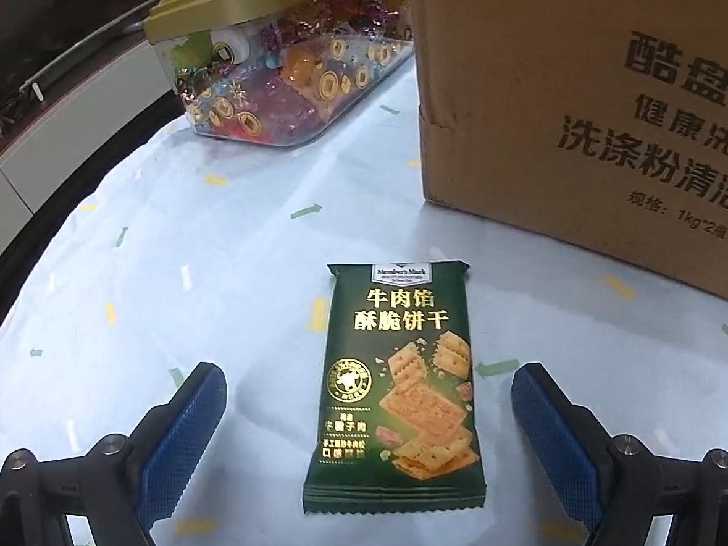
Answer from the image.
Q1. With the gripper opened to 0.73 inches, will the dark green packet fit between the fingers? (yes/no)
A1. no

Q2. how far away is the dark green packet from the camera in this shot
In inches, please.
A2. 3.9 inches

